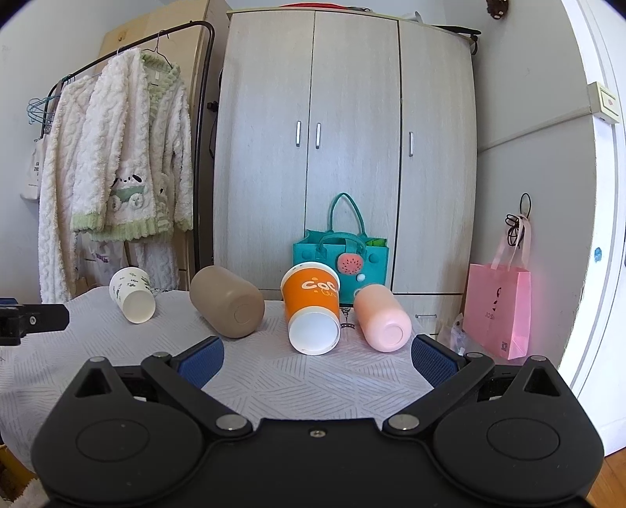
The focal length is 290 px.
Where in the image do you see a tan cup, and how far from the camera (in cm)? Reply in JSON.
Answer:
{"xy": [229, 301], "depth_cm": 33.4}

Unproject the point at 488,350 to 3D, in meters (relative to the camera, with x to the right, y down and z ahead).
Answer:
(0.551, 0.252, 0.795)

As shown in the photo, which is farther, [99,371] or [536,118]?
[536,118]

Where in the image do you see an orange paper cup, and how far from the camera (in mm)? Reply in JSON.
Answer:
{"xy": [313, 307], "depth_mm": 327}

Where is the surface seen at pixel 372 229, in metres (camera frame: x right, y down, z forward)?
(0.211, -0.161, 1.081)

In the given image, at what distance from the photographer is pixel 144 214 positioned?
0.751 meters

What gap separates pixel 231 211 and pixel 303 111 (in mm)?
462

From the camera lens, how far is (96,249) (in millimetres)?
1092

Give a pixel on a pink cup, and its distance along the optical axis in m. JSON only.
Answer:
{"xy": [382, 317], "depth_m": 0.335}

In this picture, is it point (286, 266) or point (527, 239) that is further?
point (286, 266)

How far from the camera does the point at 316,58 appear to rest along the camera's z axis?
2.964 feet

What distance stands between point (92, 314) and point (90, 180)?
45.1cm

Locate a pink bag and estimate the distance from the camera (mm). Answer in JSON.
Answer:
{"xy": [499, 309], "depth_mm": 768}

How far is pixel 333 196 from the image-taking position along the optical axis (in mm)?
1047

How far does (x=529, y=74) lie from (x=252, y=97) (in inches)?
39.39

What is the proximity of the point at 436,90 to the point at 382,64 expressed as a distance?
24.3cm

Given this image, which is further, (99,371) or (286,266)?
(286,266)

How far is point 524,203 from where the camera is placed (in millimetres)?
748

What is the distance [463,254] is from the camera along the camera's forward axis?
44.20 inches

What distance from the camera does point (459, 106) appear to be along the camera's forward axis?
3.157 feet

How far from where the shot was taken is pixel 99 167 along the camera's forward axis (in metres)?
0.583
